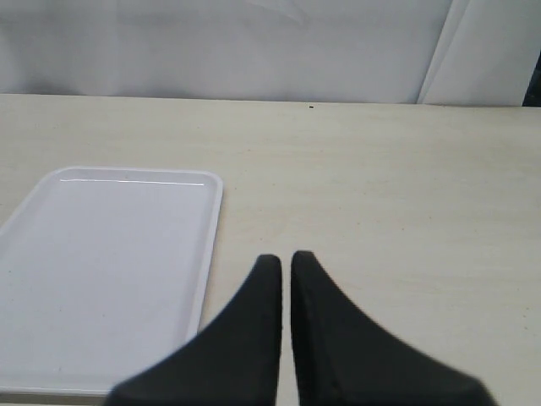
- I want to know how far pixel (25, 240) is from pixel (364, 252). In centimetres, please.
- 31.0 centimetres
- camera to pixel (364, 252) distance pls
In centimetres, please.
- 38.9 centimetres
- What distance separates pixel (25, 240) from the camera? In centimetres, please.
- 38.2 centimetres
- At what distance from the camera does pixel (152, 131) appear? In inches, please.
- 22.4 inches
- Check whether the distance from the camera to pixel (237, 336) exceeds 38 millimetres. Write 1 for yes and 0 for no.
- 1
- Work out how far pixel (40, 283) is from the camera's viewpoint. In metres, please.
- 0.341 metres
